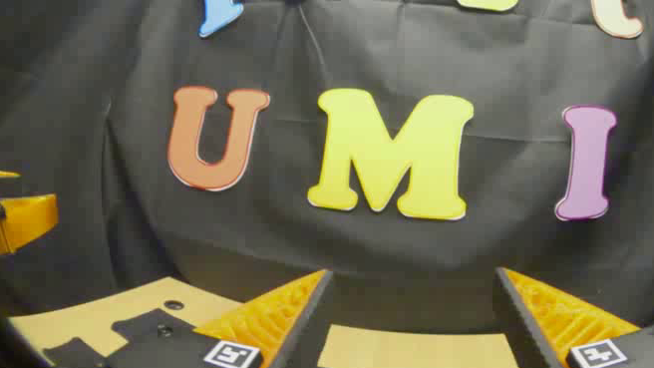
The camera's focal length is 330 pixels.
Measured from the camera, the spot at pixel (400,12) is 690 millimeters away.
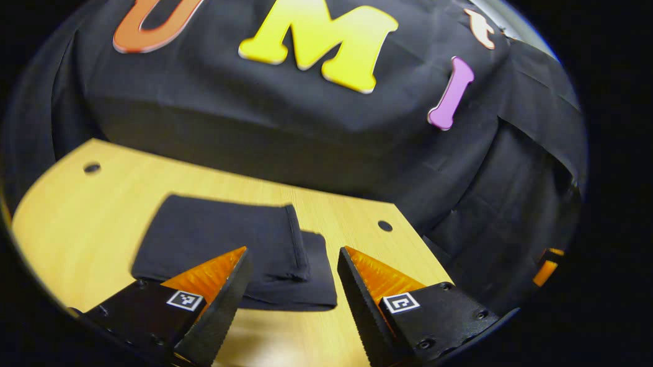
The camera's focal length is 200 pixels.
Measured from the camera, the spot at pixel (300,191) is 576 millimeters away.
